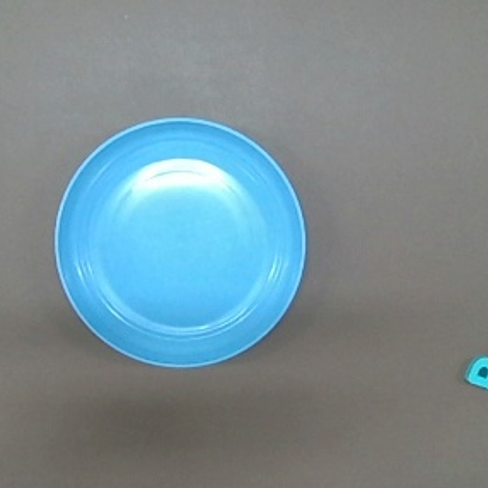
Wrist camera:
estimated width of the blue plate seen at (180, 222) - 20 centimeters
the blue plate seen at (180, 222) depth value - 54 centimeters
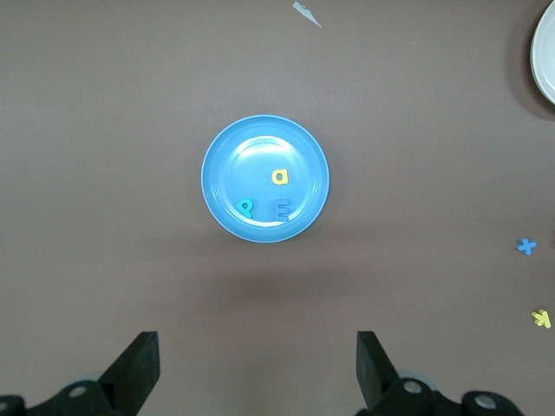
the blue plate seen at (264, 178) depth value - 54 centimeters
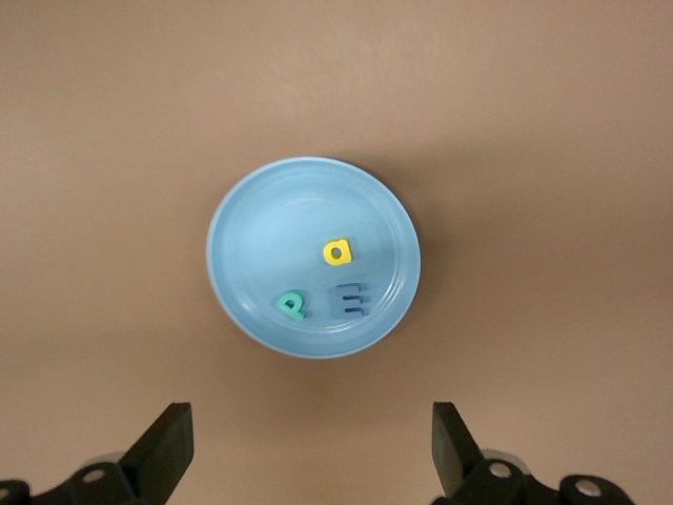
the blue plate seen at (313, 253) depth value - 40 centimeters
